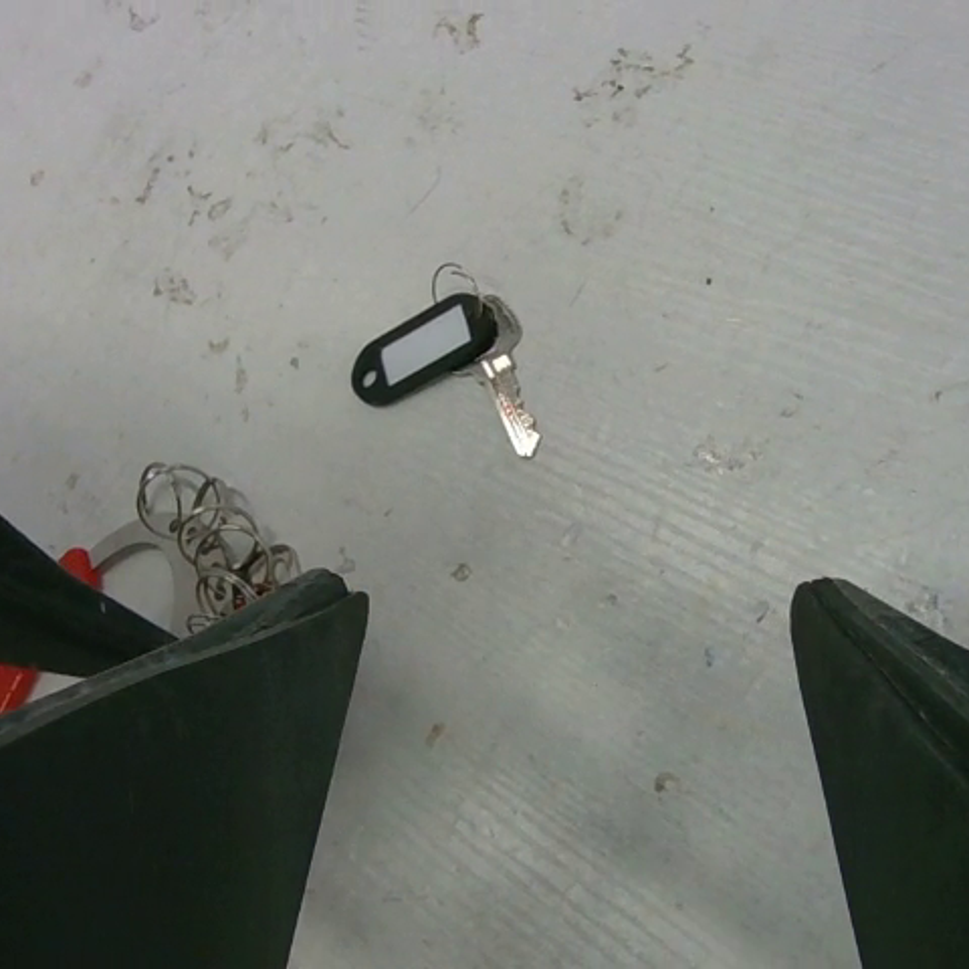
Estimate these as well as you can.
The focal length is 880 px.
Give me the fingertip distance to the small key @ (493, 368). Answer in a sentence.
Measured from the fingertips, the small key @ (493, 368) is 0.120 m away.
